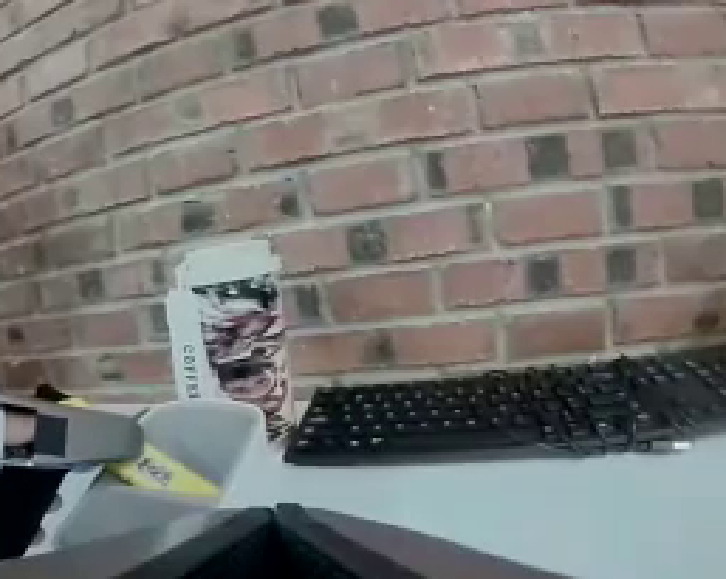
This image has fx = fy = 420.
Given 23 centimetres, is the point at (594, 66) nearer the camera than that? no
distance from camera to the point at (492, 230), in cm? Depth: 42.8 centimetres.
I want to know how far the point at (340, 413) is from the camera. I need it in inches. I'd say 15.2 inches.
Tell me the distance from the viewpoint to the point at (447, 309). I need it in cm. About 44.7 centimetres.
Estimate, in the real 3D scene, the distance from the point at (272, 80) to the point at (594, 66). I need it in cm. 32.7 centimetres
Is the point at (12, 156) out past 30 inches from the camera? no
